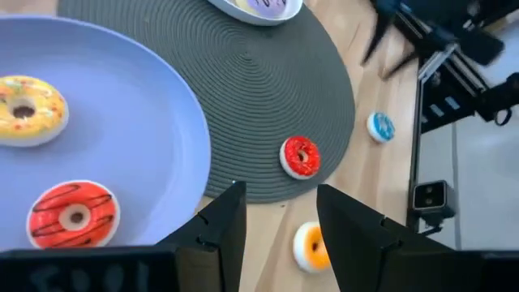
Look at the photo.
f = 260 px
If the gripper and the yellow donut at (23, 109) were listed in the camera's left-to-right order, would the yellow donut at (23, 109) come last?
no
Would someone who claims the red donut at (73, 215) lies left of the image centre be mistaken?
no
